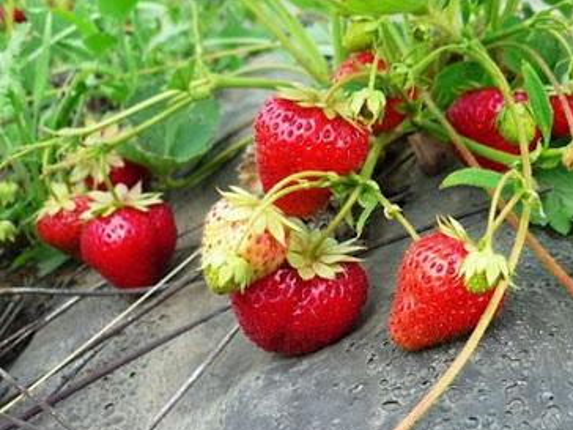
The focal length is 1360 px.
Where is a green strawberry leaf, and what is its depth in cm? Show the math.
Location: (175, 137)
Edge pixels: (131, 159), (219, 114)
Size in the image = √((219 - 131)² + (159 - 114)²) = 99 px
Actual size ≈ 4.2 cm
Depth = focal length · actual size / size in the image = 1360 · 4.2 / 99 = 57.7 cm
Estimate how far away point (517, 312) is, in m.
0.393
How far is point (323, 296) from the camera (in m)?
0.411
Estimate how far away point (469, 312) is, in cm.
37.6
